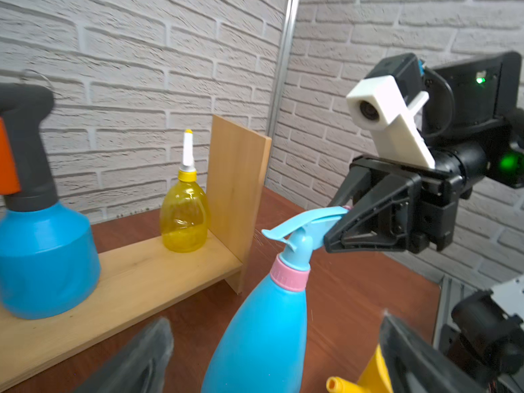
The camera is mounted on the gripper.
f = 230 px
Q1. The yellow spray bottle seen at (185, 216): how far in front of the fingers, along the direction the hand points? A rough figure will do. Tell me briefly.
A1. 11 in in the pointing direction.

Q2. how much do we translate the arm in the plane perpendicular to the gripper's axis to target the blue pressure sprayer seen at (258, 357)
A rough figure will do. Reply in plain English.
A2. 1 in to the left and 3 in down in the gripper's frame.

Q3. Relative to my gripper, is the yellow spray bottle seen at (185, 216) on the left or the right? Tell me briefly.
A3. Left, I think.

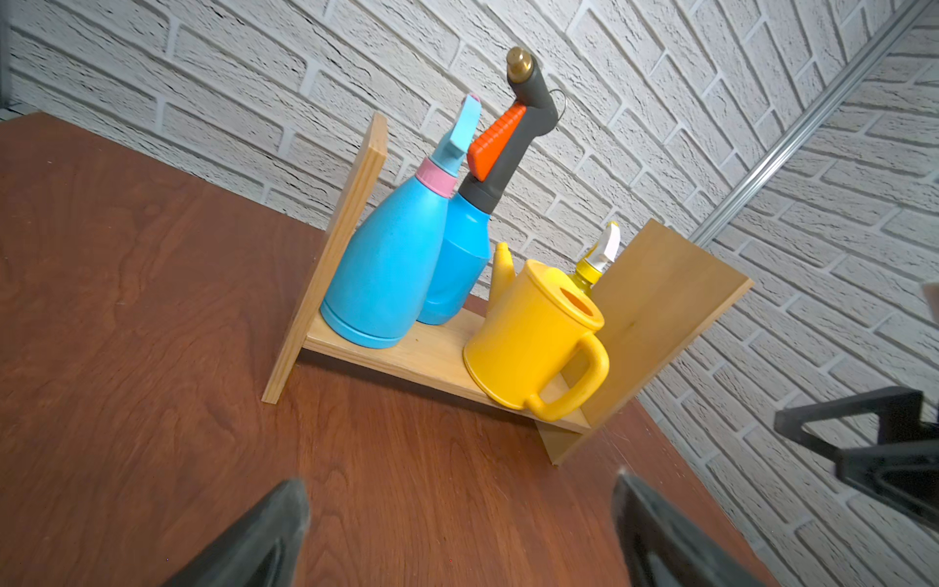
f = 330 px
Q4. The yellow watering can: how far in front of the fingers, along the direction the hand points? A rough figure will do. Tell me briefly.
A4. 8 in in the pointing direction.

Q5. Relative to my gripper, is the yellow spray bottle seen at (594, 263) on the left or the right? Tell me briefly.
A5. Right, I think.

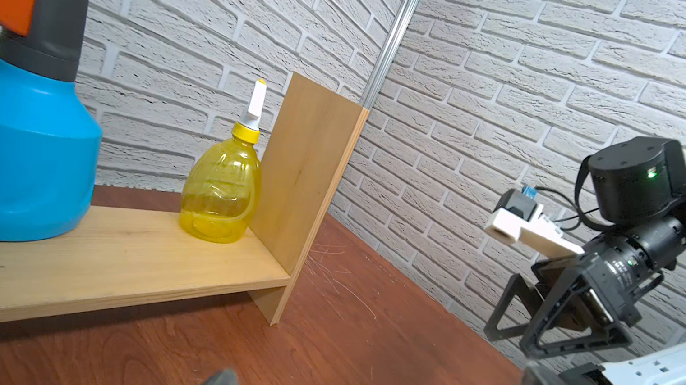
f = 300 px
Q6. The yellow spray bottle seen at (222, 186): how far in front of the fingers, along the direction the hand points? A rough figure will do. Tell me briefly.
A6. 10 in in the pointing direction.

Q7. Relative to my gripper, is the yellow spray bottle seen at (222, 186) on the left or the right? Tell me briefly.
A7. Left, I think.

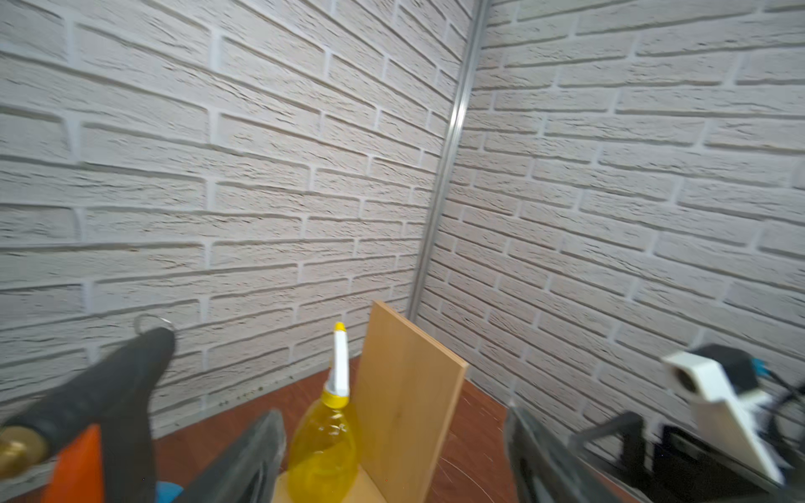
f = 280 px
Q8. The yellow spray bottle: how far in front of the fingers, along the direction the hand points? A rough figure will do. Tell me briefly.
A8. 5 in in the pointing direction.

Q9. Relative to my gripper, is the yellow spray bottle on the left or the right? Tell me briefly.
A9. Left, I think.

